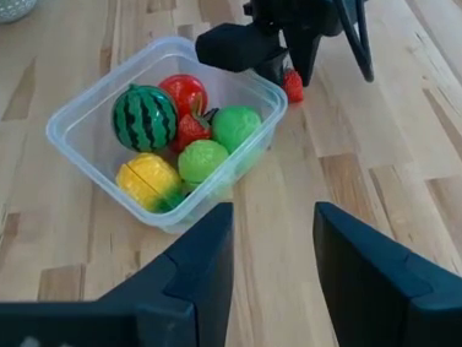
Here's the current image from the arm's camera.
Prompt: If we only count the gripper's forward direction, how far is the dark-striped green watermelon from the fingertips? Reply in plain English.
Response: In the gripper's forward direction, the gap from the tips to the dark-striped green watermelon measures 0.262 meters.

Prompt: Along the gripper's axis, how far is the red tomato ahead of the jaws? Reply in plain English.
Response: Along the gripper's pointing direction, the red tomato lies ahead of the fingertips by 0.295 meters.

